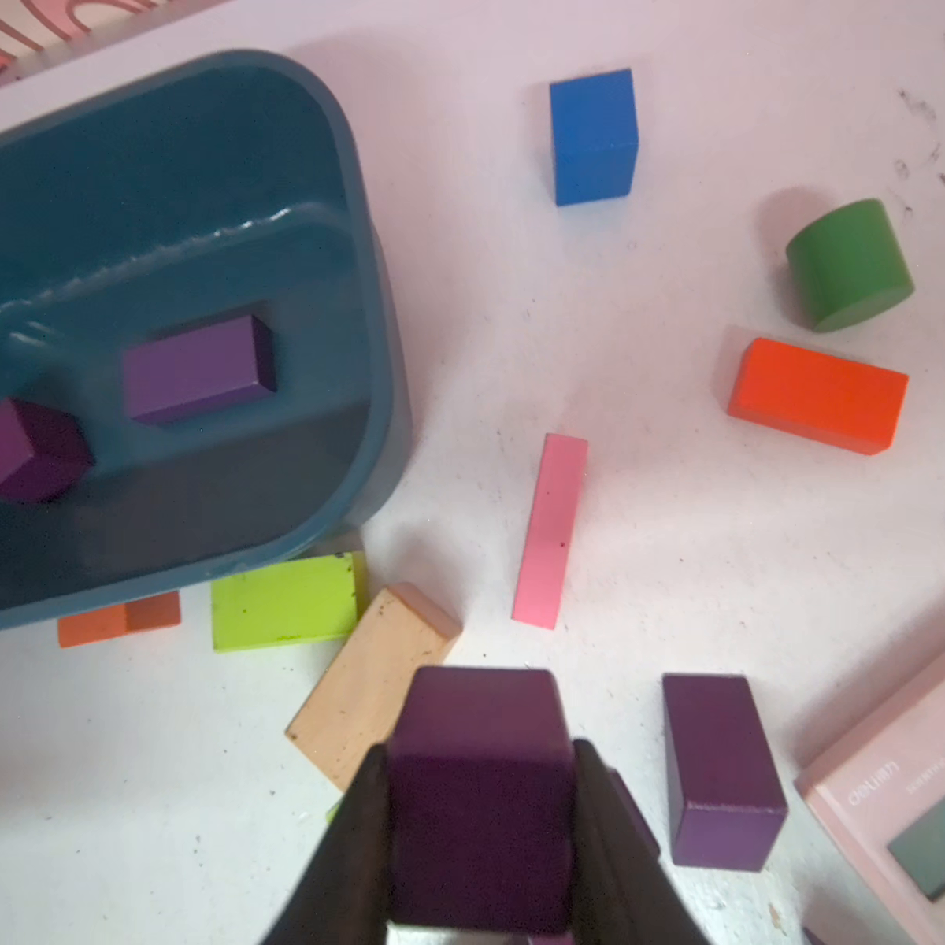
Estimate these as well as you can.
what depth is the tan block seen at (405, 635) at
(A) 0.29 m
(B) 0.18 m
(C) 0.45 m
(B) 0.18 m
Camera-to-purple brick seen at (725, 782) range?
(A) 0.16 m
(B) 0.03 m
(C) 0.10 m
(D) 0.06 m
(A) 0.16 m
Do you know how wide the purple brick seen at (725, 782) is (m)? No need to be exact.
0.03 m
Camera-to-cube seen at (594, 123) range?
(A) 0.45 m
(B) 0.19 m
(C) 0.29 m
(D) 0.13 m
(B) 0.19 m
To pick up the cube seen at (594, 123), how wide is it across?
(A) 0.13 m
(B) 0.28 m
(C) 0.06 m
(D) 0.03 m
(D) 0.03 m
